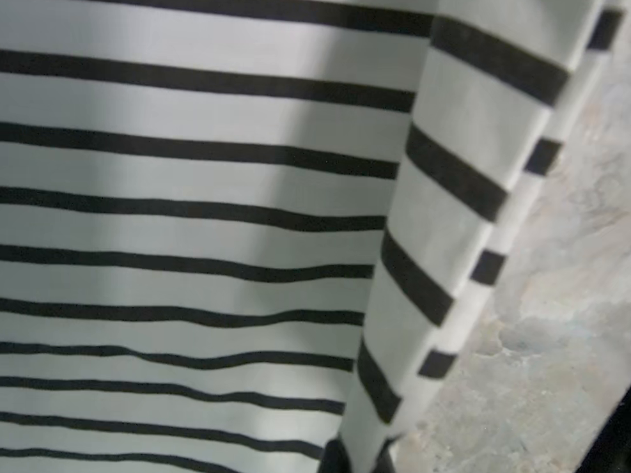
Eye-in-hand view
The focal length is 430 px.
[request] Estimate the distance from the camera to point column 255, row 243.
[reply] 13.9 cm
[request] Point column 180, row 272 and point column 26, row 455: which one is nearer to the camera?
[reply] Point column 180, row 272
[request] how far away is point column 305, row 301 from the camera in this shot
[reply] 15.0 cm
[request] What distance separates point column 564, row 387 from the camera?
[reply] 16.7 cm
[request] what depth is point column 126, row 33 at
[reply] 11.1 cm
[request] depth of point column 579, row 428
[reply] 17.7 cm
